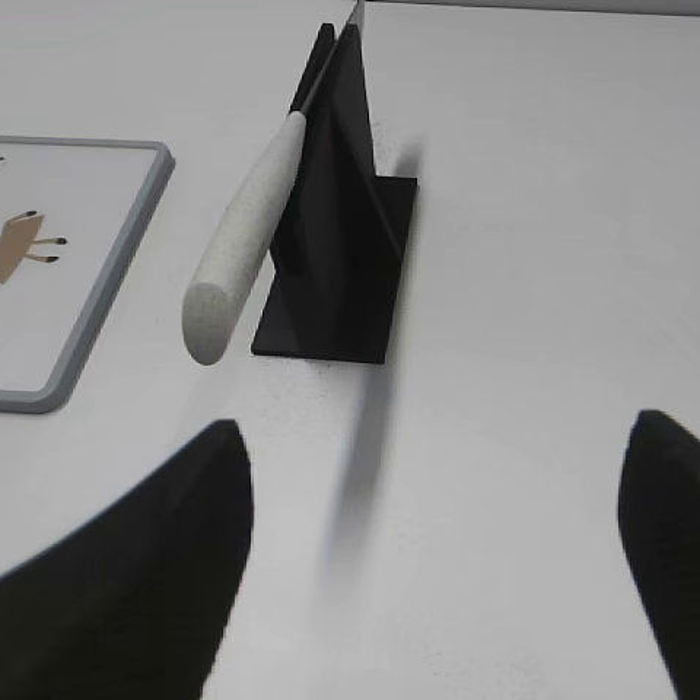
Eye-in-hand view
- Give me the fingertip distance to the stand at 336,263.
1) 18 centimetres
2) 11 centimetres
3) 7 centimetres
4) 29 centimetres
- 4
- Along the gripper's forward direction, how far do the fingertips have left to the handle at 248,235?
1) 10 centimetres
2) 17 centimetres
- 2
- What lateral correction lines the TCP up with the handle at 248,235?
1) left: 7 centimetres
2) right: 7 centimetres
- 1
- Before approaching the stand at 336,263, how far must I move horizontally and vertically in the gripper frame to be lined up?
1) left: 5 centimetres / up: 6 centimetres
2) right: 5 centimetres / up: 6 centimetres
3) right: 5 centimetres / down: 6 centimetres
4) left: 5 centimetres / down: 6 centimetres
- 4
